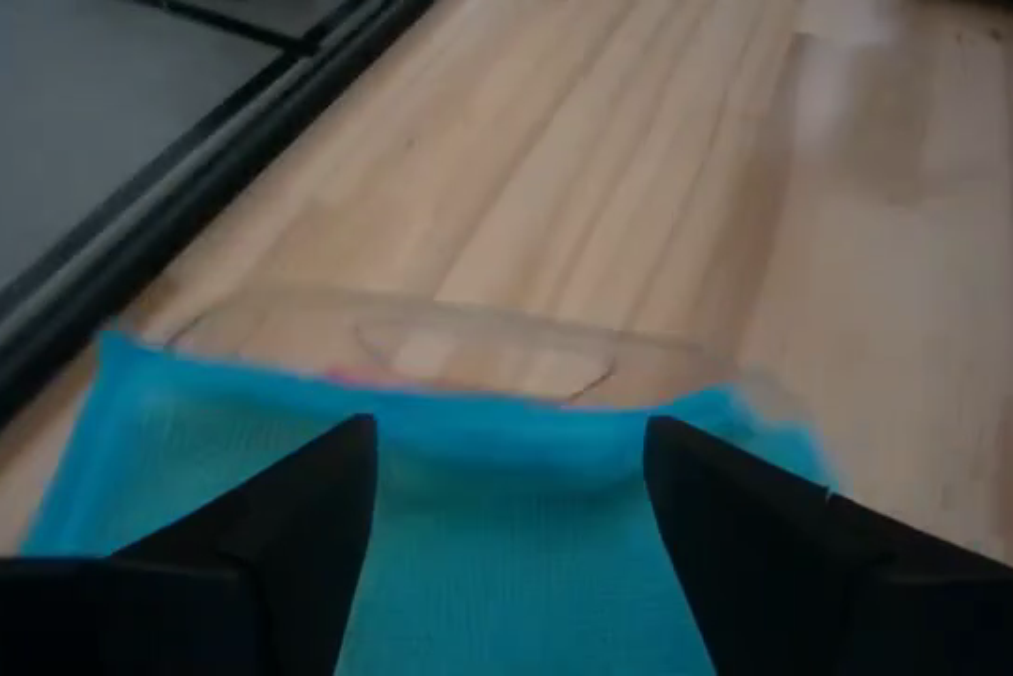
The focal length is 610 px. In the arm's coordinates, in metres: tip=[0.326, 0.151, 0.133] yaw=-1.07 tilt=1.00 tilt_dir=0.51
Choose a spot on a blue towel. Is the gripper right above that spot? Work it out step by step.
Blue towel: at (501, 517)
Spot straight below the gripper: (508, 616)
Error right in the image ≈ -0.001 m
Error up in the image ≈ 0.034 m
Image right, in the arm's axes = (cos(yaw), sin(yaw)) = (cos(-1.07), sin(-1.07)) = (0.480, -0.877)
Image up, in the arm's axes = (-sin(yaw), cos(yaw)) = (0.877, 0.480)
Move = error right × image right + error up × image up = -0.001 × (0.480, -0.877) + 0.034 × (0.877, 0.480) = (0.029, 0.017) m
New position = tip + move = (0.326, 0.151) + (0.029, 0.017) = (0.355, 0.168) m
Distance to move = √(0.029² + 0.017²) = 0.034 m
Lined up (within 0.02 m)? 0.034 ≥ 0.02, so no
